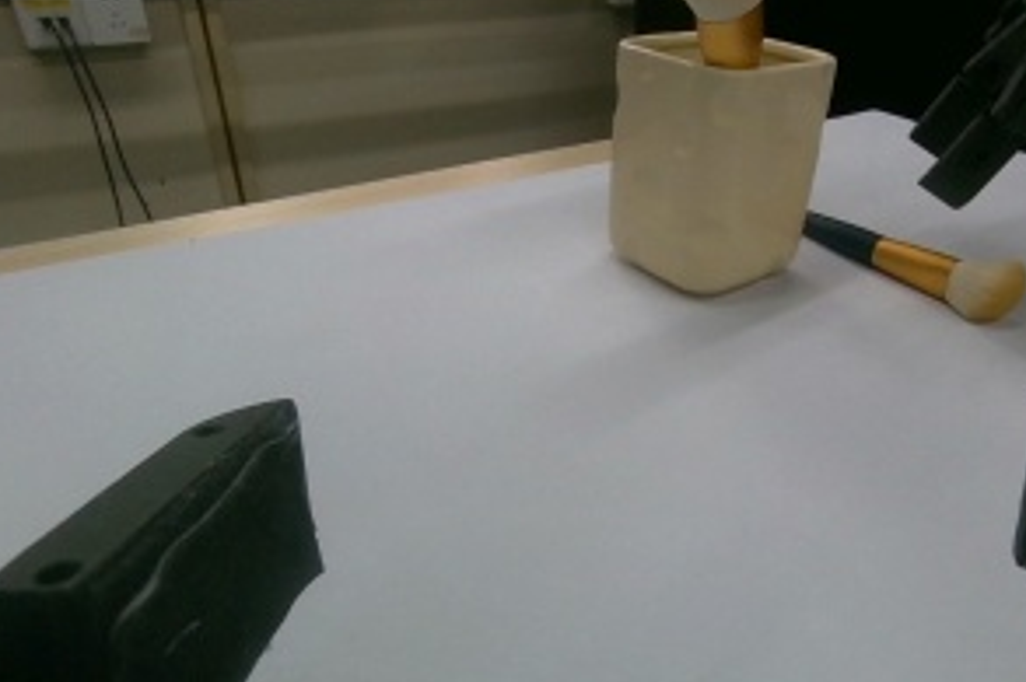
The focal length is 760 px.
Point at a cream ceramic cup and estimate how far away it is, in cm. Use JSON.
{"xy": [716, 124], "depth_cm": 32.5}
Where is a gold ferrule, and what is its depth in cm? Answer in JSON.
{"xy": [730, 36], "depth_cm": 30.4}
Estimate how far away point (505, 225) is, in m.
0.44
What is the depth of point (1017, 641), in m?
0.21
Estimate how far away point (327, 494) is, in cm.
24.9
